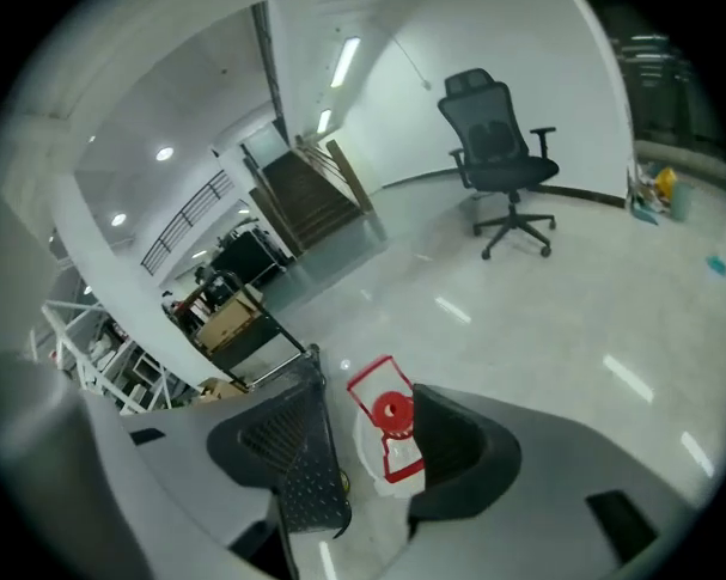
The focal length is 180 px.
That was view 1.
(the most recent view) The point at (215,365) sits 85.3 centimetres from the camera.
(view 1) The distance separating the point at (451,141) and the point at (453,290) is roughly 235.2 centimetres.
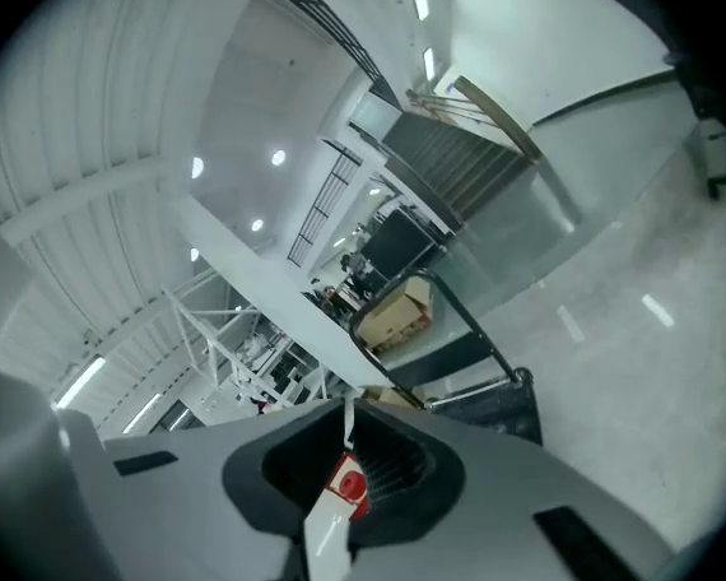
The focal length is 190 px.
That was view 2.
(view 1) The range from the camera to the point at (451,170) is 238.0 centimetres.
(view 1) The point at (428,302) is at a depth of 109.9 centimetres.
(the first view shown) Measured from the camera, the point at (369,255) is 137.4 centimetres away.
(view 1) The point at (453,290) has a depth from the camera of 106.4 centimetres.
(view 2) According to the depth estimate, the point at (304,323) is 144.7 centimetres from the camera.
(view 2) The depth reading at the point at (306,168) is 670.8 centimetres.
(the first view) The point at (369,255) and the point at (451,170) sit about 228.6 centimetres from each other.
